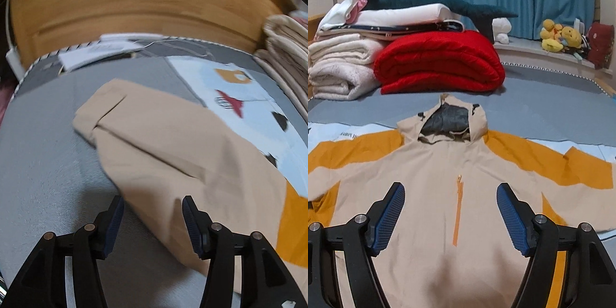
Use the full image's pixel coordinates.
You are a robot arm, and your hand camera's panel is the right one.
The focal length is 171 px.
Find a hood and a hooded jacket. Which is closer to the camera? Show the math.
Hood: pixel (446, 121), depth ≈ 45.7 cm
Hooded jacket: pixel (438, 201), depth ≈ 32.7 cm
Depths: 32.7 < 45.7
Closer: hooded jacket
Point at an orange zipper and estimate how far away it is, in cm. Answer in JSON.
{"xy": [457, 209], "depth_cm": 31.1}
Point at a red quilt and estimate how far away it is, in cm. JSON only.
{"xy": [441, 63], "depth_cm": 62.9}
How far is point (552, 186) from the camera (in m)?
0.322
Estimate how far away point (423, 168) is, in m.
0.392
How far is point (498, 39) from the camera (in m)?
0.999
